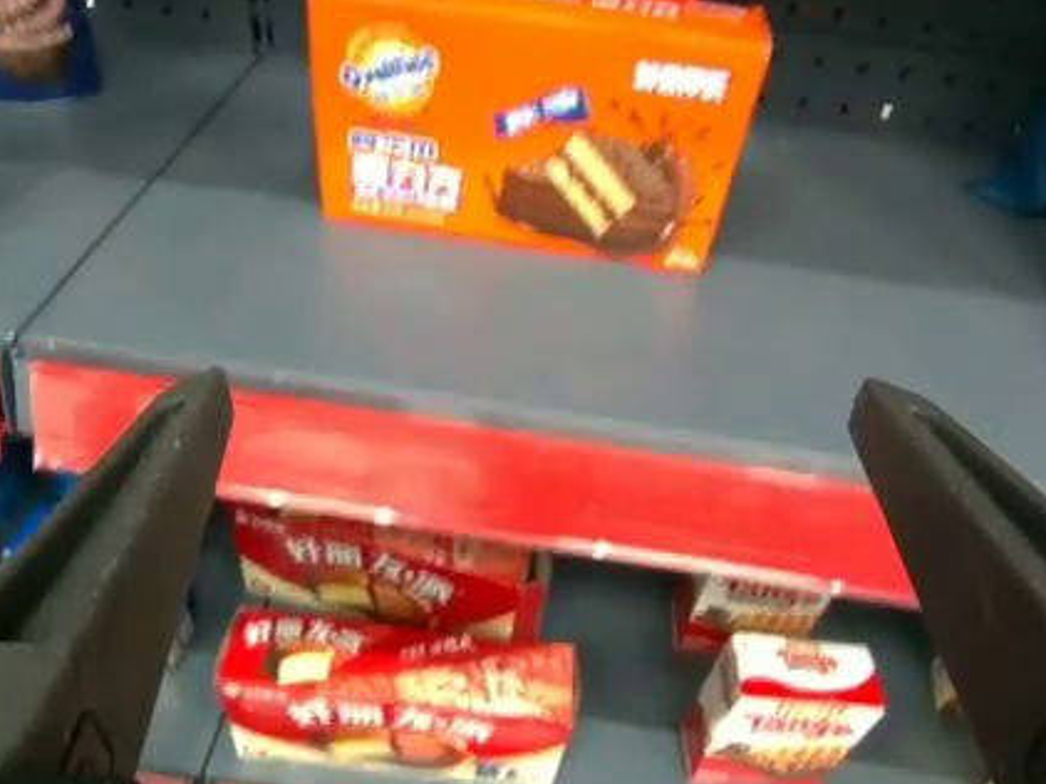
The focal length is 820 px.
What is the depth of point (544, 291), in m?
0.348
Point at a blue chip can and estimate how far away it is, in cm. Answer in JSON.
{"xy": [16, 63], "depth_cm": 41.4}
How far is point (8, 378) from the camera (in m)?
0.307
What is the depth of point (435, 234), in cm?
36.9
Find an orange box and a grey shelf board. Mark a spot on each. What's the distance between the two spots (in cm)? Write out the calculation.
Orange box: pixel (534, 105), depth ≈ 32.0 cm
Grey shelf board: pixel (876, 279), depth ≈ 38.8 cm
Gap in the image plane ≈ 17.5 cm
Depth gap = 38.8 - 32.0 = 6.8 cm
Total distance = √(gap in the image plane² + depth gap²) = √(17.5² + 6.8²) = 18.8 cm
